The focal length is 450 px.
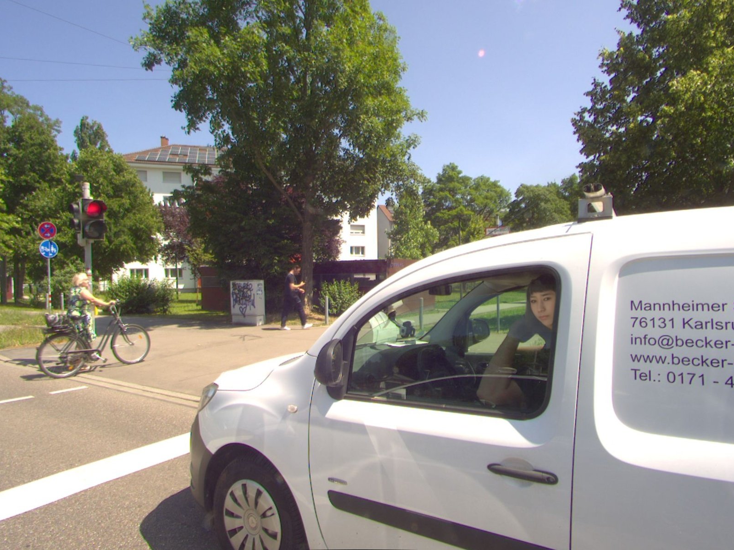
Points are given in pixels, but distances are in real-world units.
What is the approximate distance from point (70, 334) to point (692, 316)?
28.5 feet

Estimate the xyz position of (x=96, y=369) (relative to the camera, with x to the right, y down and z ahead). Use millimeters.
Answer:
(-4834, 1619, 7917)

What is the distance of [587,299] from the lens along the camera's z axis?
157cm

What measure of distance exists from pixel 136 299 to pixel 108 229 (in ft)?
40.5

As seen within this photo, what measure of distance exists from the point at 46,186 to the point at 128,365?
32.5m

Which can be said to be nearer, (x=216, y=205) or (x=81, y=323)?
(x=81, y=323)

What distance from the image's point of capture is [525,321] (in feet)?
6.13

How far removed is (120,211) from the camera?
29.2m

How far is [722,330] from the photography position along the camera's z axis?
1.37 metres

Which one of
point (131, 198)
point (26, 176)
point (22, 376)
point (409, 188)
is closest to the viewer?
point (22, 376)

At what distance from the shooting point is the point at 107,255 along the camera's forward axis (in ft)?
94.9

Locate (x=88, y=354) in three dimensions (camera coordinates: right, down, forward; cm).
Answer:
(-482, 134, 769)

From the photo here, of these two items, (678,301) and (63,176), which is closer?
(678,301)

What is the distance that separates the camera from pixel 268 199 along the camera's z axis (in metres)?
15.5

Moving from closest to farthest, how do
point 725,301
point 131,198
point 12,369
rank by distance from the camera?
point 725,301 → point 12,369 → point 131,198

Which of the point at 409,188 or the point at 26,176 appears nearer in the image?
the point at 409,188

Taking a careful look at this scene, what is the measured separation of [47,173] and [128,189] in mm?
9935

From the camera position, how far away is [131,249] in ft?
93.8

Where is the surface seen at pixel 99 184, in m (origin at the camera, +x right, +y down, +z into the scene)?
(-16.91, -5.51, 28.23)

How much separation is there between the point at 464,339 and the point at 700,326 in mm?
2037

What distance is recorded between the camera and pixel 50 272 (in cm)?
2966

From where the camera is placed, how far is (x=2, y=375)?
24.7 ft

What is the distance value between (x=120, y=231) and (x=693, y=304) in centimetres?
3202
